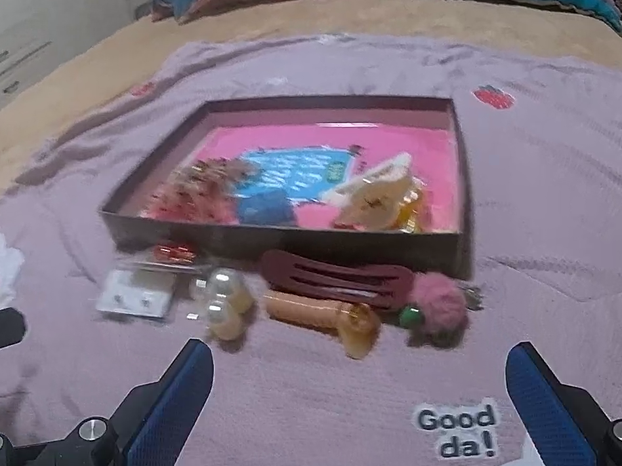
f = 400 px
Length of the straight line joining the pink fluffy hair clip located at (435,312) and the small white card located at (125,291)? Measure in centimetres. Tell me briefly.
Roughly 23.3 centimeters.
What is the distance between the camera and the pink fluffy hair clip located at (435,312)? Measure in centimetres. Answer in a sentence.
I'd say 23.1 centimeters.
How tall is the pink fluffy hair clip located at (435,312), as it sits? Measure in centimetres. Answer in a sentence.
Its top is 2.7 centimeters up.
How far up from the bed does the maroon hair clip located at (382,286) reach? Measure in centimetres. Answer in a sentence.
I'd say 1.9 centimeters.
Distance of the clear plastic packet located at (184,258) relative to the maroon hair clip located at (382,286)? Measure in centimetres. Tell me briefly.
Looks like 15.2 centimeters.
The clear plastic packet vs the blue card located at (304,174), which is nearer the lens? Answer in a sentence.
The clear plastic packet is the nearer one.
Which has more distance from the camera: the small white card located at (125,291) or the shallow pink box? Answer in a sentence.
I think the shallow pink box.
